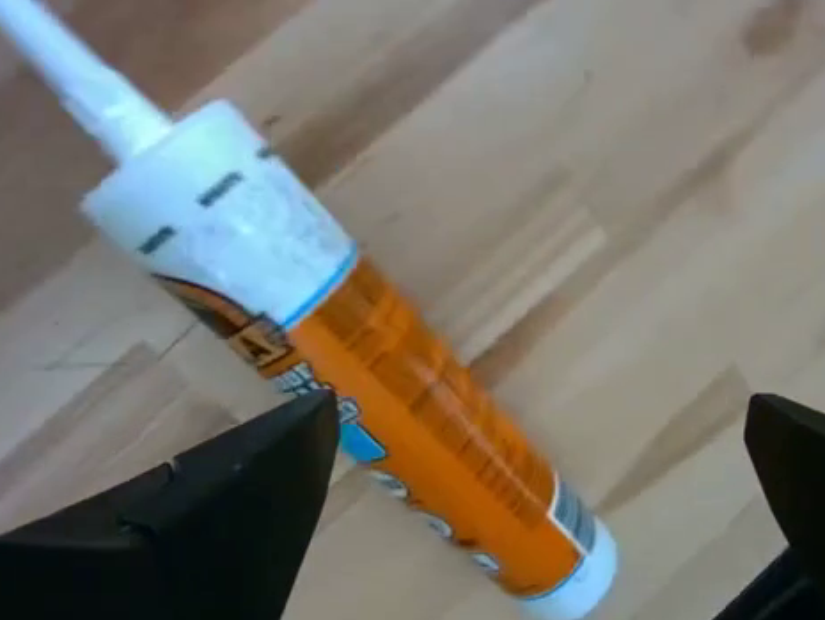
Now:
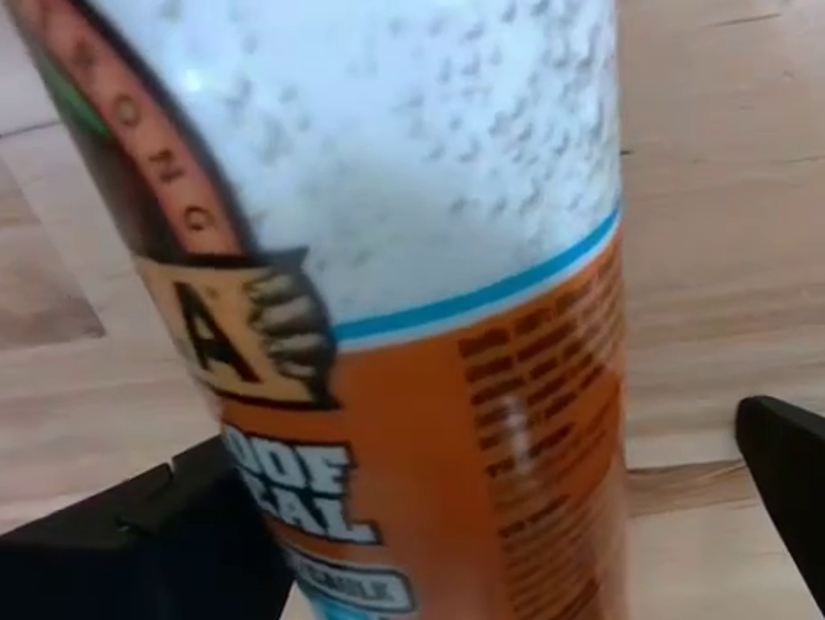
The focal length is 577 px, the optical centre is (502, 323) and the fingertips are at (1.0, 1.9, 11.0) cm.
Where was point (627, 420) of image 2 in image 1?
[440, 329]
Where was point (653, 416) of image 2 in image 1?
[462, 328]
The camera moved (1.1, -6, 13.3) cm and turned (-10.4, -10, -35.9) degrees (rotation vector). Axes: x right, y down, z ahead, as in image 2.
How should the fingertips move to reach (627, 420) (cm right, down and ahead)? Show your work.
Same point in image 1: (440, 329)
Lens distortion: small
With the camera's turn undone = (440, 329) rotated by (10.4, 10, 35.9) degrees = (575, 223)
Disparity in y = 223 - 420 = -197 px
Pixels from centre = 223 - 323 = -100 px
Depth = (focal length * move down - pixels from centre * move ahead) / disparity = (577 * (-6) - (-100) * 13.3) / (-197) = (-3462 - (-1330)) / (-197) = -2132 / (-197) = 10.8 cm
Right of the camera = (x - centre x) * depth / focal length = (627 - 502) * 10.8 / 577 = 2.3 cm
Down from the camera = (y - centre y) * depth / focal length = (420 - 323) * 10.8 / 577 = 1.8 cm
Offset = (right, down, depth) - fingertips = (2.3, 1.8, 10.8) - (1.0, 1.9, 11.0) = (1.3, -0.1, -0.2) cm
Between the fingers? yes
